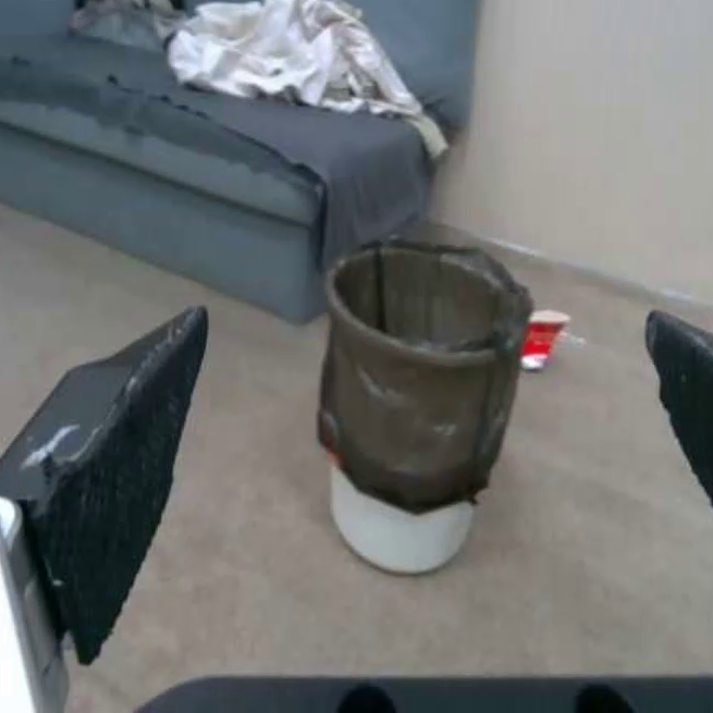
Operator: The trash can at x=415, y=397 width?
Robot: 22.2 cm
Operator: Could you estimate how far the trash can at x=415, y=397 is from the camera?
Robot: 53.7 cm
